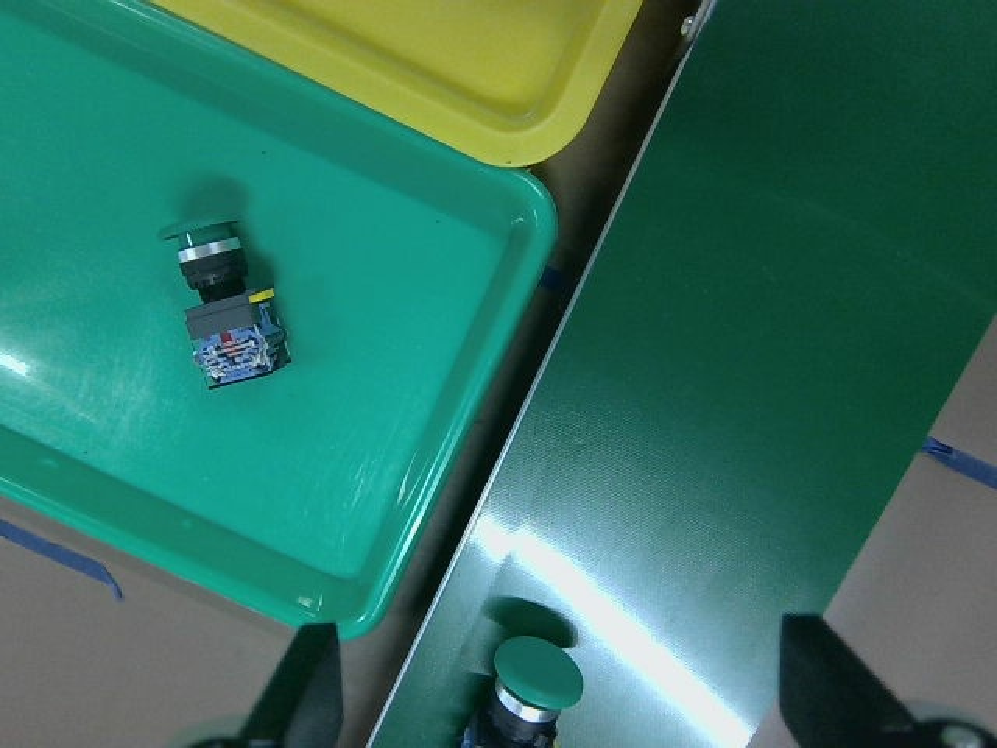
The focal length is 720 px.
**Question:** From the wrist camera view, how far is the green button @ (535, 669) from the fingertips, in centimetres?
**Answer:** roughly 15.9cm

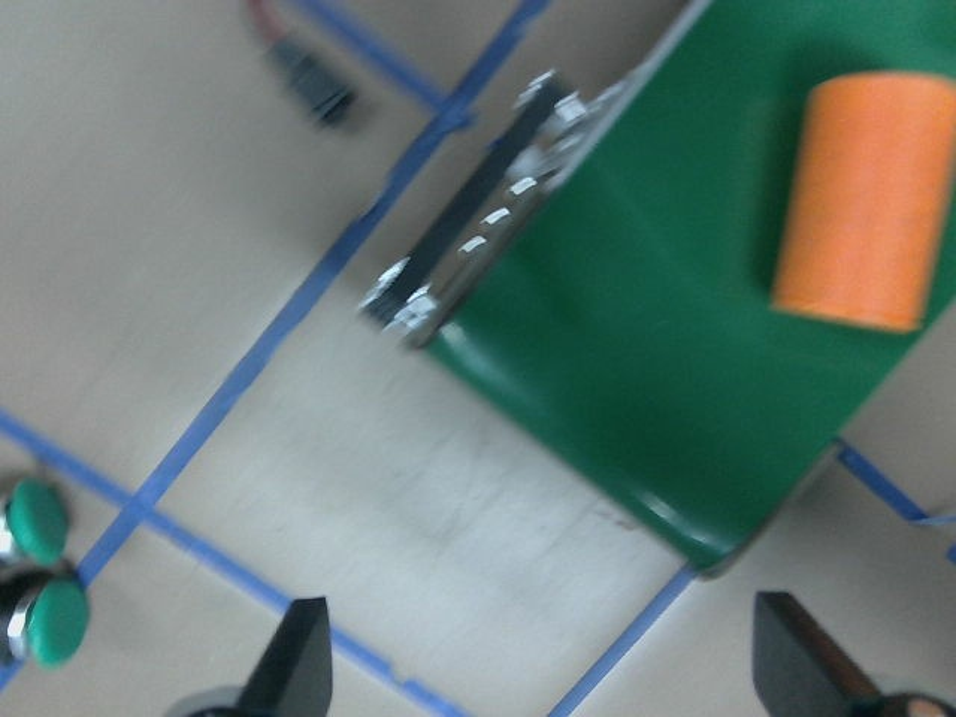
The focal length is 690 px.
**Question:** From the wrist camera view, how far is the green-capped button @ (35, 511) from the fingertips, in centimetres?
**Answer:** roughly 26.4cm

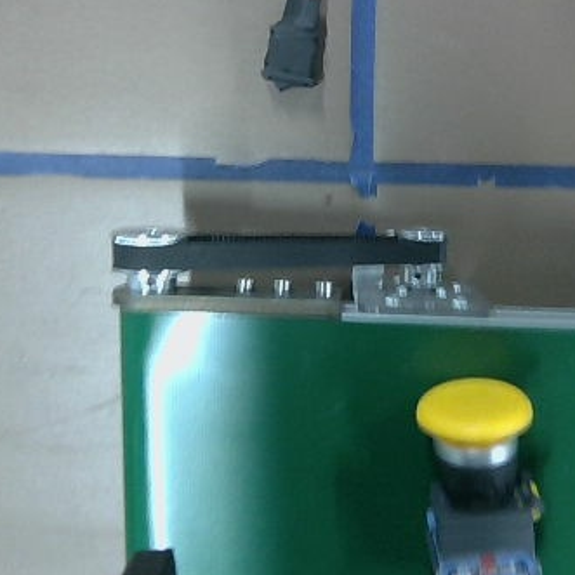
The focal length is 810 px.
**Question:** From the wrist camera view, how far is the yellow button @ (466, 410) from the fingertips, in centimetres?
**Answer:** roughly 12.0cm

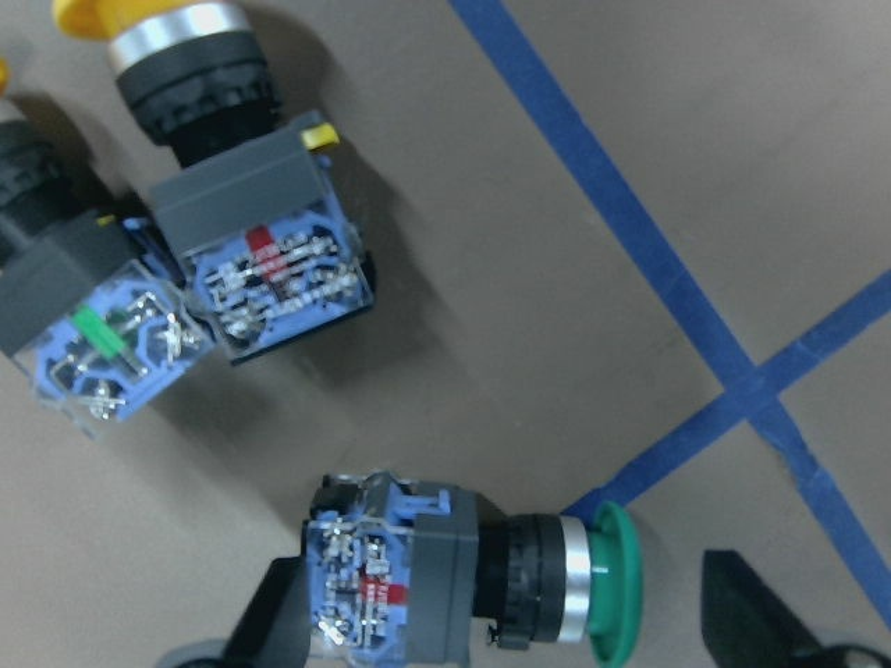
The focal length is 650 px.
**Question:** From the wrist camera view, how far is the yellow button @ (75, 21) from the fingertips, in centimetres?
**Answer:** roughly 14.9cm

